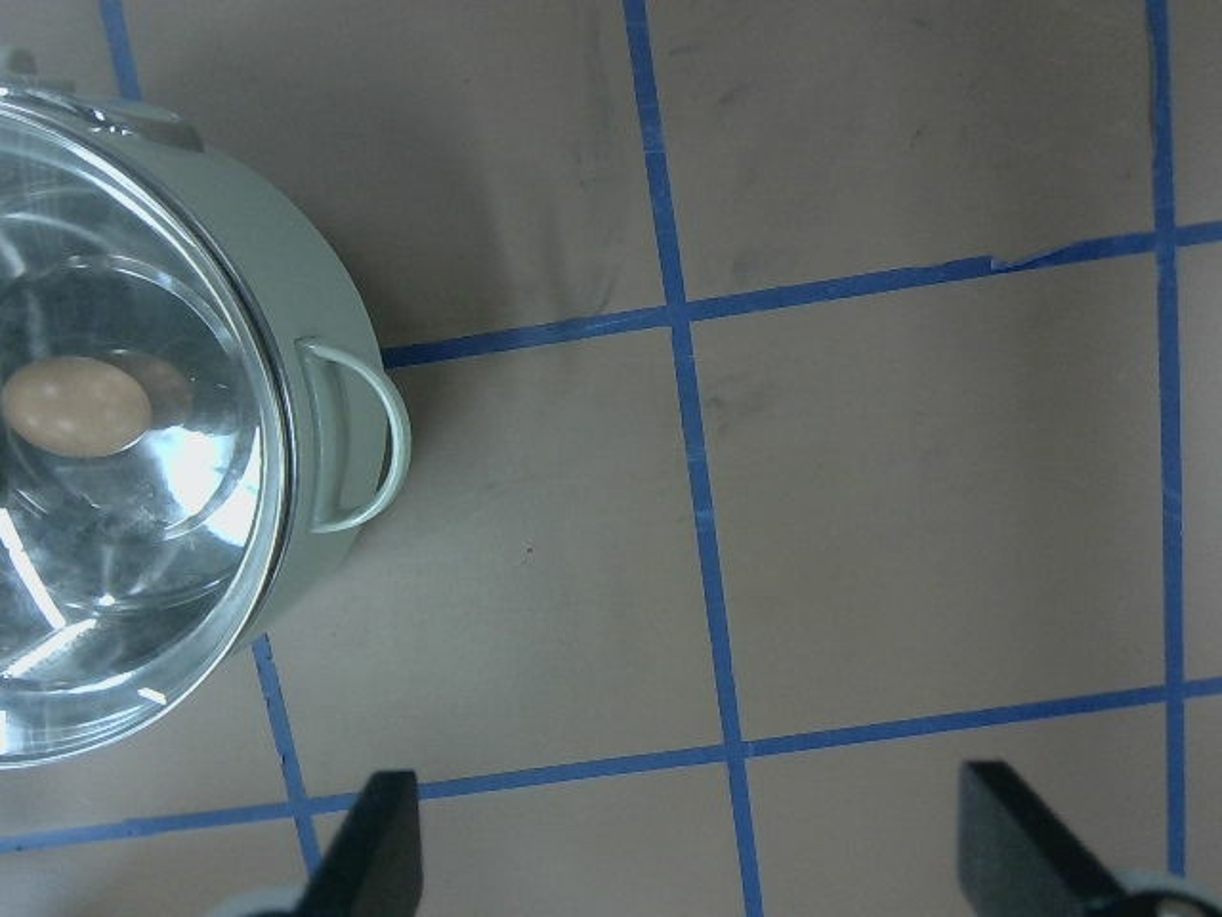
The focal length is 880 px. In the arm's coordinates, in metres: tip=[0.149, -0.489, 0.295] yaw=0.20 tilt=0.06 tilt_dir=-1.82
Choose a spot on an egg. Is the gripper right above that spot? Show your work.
Egg: at (73, 405)
Spot straight below the gripper: (655, 487)
Offset right in the picture: about -0.246 m
Offset up in the picture: about 0.053 m
Picture right, in the arm's axes = (cos(yaw), sin(yaw)) = (cos(0.20), sin(0.20)) = (0.980, 0.199)
Picture up, in the arm's axes = (-sin(yaw), cos(yaw)) = (-0.199, 0.980)
Move = offset right * picture right + offset up * picture up = -0.246 * (0.980, 0.199) + 0.053 * (-0.199, 0.980) = (-0.252, 0.003) m
Goal = tip + move = (0.149, -0.489) + (-0.252, 0.003) = (-0.103, -0.486) m
Distance to move = sqrt((-0.252)^2 + 0.003^2) = 0.252 m
Lined up (within 0.02 m)? 0.252 >= 0.02, so no
